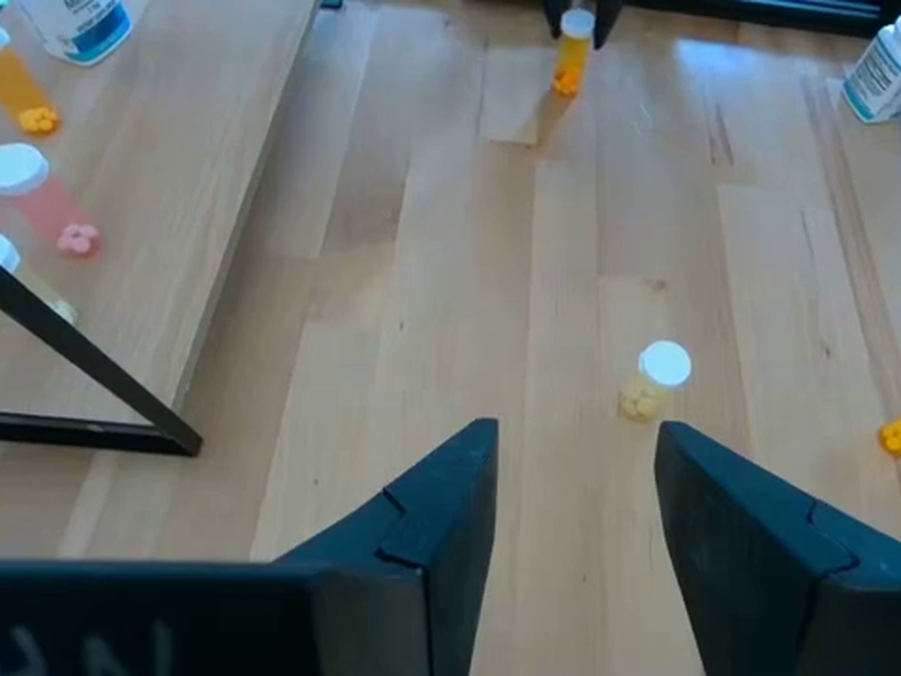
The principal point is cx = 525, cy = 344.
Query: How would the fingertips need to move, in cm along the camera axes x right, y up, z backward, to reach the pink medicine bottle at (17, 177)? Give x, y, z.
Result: [-24.5, 9.6, -16.9]
